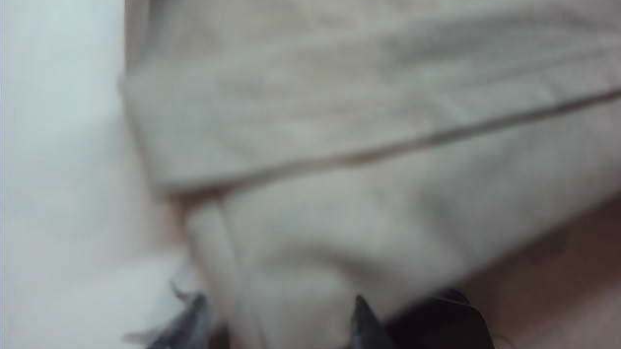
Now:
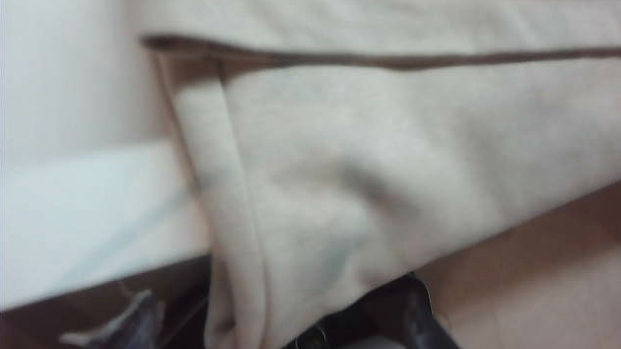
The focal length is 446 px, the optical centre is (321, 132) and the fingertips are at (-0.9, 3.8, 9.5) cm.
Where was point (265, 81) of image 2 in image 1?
[250, 194]
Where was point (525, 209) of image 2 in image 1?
[485, 252]
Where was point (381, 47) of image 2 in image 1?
[336, 152]
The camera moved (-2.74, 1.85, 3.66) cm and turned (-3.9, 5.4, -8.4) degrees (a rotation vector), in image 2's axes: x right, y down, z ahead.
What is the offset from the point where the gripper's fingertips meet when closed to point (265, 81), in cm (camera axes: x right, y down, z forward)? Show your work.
Same point in image 1: (250, 194)
Lens distortion: small
Corrected for the turn = (250, 194) rotated by (3.9, -5.4, 8.4) degrees = (201, 150)
Shift in y = 150 - 81 = 69 px
Pixels from centre = 150 - 132 = 18 px
Depth = (focal length * move down - pixels from centre * move ahead) / shift = (446 * 1.85 - 18 * 3.66) / 69 = (825.1 - 65.88) / 69 = 759.22 / 69 = 11.0 cm
Right of the camera = (x - centre x) * depth / focal length = (265 - 321) * 11.0 / 446 = -1.4 cm
Down from the camera = (y - centre y) * depth / focal length = (81 - 132) * 11.0 / 446 = -1.3 cm
Offset = (right, down, depth) - fingertips = (-1.4, -1.3, 11.0) - (-0.9, 3.8, 9.5) = (-0.5, -5.1, 1.5) cm
Between the fingers? no
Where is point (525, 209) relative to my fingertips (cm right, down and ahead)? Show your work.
Same point in image 1: (485, 252)
Lens distortion: small
Corrected for the turn = (485, 252) rotated by (3.9, -5.4, 8.4) degrees = (421, 236)
Shift in x = 421 - 525 = -104 px
Pixels from centre = 421 - 321 = 100 px
Depth = (focal length * move right - pixels from centre * move ahead) / shift = (446 * (-2.74) - 100 * 3.66) / (-104) = (-1222.04 - 366) / (-104) = -1588.04 / (-104) = 15.3 cm
Right of the camera = (x - centre x) * depth / focal length = (525 - 321) * 15.3 / 446 = 7.0 cm
Down from the camera = (y - centre y) * depth / focal length = (209 - 132) * 15.3 / 446 = 2.6 cm
Offset = (right, down, depth) - fingertips = (7.0, 2.6, 15.3) - (-0.9, 3.8, 9.5) = (7.9, -1.2, 5.8) cm
Between the fingers? no
